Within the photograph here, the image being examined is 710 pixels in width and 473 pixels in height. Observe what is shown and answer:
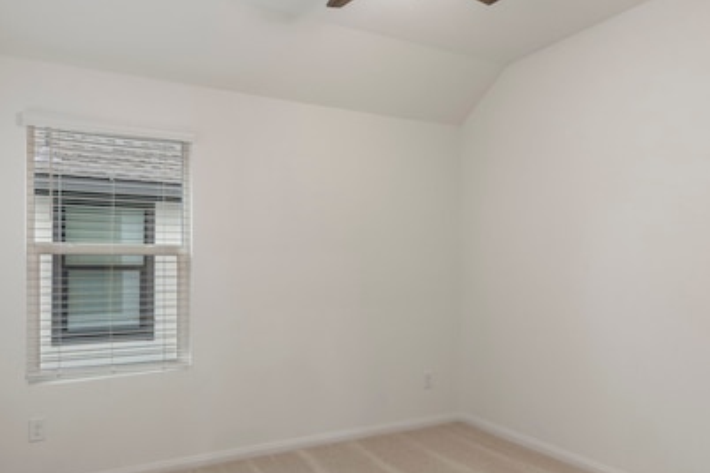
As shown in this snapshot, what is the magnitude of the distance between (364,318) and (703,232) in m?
2.08

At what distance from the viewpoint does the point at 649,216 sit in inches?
118

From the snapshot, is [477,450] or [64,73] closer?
[64,73]

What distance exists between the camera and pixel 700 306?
2747 mm

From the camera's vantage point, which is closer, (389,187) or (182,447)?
(182,447)

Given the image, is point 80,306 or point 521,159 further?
point 521,159

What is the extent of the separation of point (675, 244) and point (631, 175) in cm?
46

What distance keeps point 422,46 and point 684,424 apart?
8.67 ft

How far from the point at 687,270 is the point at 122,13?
320 cm

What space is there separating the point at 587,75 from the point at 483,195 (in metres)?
1.09

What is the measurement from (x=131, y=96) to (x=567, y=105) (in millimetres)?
2681

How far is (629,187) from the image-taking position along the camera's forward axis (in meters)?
3.10

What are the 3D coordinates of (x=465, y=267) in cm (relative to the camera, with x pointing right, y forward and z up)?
(86, 419, -25)

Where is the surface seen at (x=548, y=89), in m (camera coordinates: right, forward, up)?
(1.26, 3.58, 0.96)

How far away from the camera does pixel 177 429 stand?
3049mm

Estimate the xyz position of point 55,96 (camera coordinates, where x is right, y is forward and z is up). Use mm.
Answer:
(-1637, 2798, 761)

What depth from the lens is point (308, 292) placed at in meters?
3.57

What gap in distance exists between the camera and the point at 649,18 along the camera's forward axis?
9.92 feet

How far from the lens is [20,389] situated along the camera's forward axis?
2637 millimetres

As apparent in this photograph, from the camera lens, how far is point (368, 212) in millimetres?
3860

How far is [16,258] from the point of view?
8.76ft
